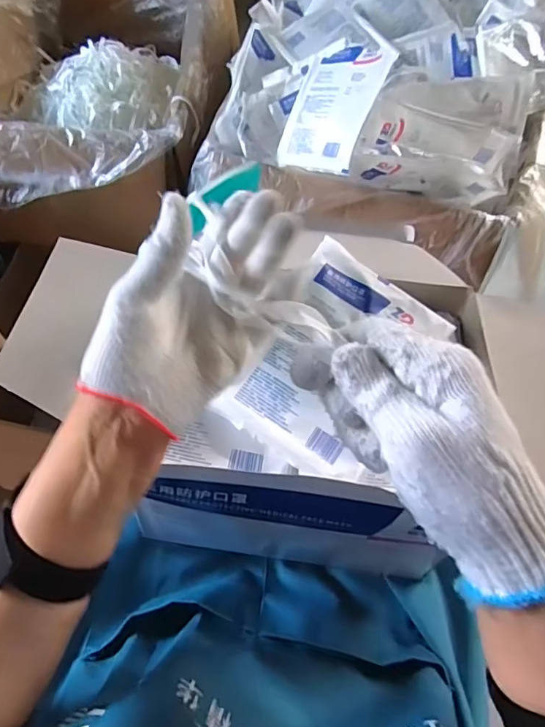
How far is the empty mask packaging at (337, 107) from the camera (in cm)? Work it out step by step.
Endpoints: (361, 43), (307, 171)
Actual size: about 17.2 cm
Apparent size = sqrt((361 - 307)^2 + (171 - 43)^2) = 139 px
Focal length: about 510 px
Depth = focal length * actual size / apparent size = 510 * 17.2 / 139 = 63.1 cm
